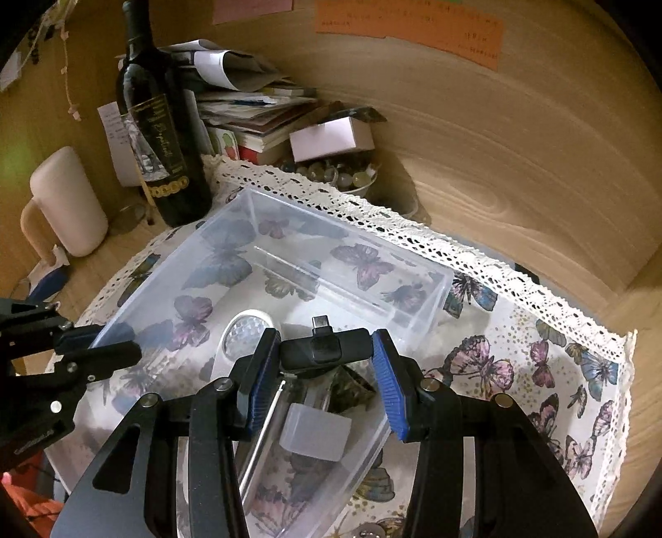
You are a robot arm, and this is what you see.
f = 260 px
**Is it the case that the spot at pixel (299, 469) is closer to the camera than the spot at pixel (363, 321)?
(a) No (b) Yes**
(b) Yes

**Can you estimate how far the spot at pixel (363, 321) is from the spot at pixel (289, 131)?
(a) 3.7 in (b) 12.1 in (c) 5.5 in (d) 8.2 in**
(d) 8.2 in

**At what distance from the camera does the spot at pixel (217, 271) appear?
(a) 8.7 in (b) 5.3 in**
(a) 8.7 in

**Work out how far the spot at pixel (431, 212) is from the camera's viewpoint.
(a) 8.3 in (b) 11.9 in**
(b) 11.9 in

